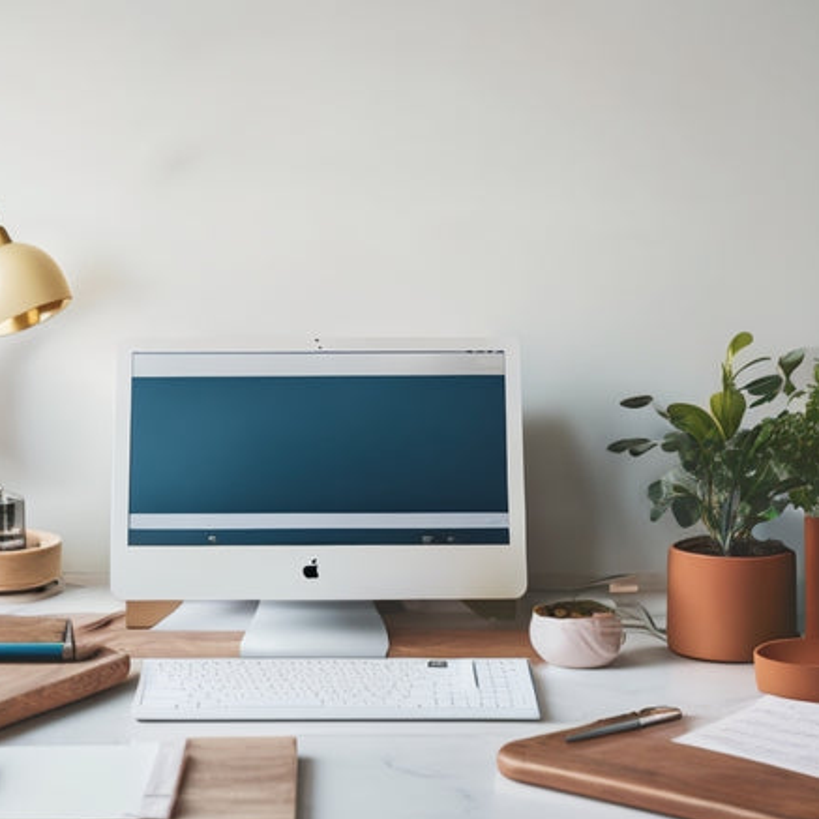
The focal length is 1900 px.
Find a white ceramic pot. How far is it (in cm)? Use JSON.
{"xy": [576, 638], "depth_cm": 218.5}
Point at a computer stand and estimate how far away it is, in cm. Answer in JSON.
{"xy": [315, 630], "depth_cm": 231.2}
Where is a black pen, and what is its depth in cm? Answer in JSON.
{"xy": [626, 722], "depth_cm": 195.5}
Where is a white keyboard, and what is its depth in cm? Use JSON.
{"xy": [336, 692], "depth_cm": 208.2}
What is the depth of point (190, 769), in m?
1.880
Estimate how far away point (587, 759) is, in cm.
186.2
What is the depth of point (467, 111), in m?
2.547
